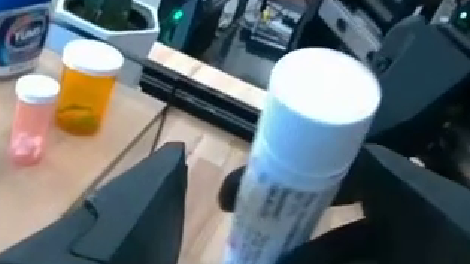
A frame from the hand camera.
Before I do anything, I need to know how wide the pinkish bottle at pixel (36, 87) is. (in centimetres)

2.4 cm or so.

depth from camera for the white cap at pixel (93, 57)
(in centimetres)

It's about 37.2 cm away.

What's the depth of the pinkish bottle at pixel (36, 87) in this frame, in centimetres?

I'd estimate 32.4 cm.

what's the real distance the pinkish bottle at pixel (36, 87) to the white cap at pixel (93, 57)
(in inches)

Just about 2.3 in.

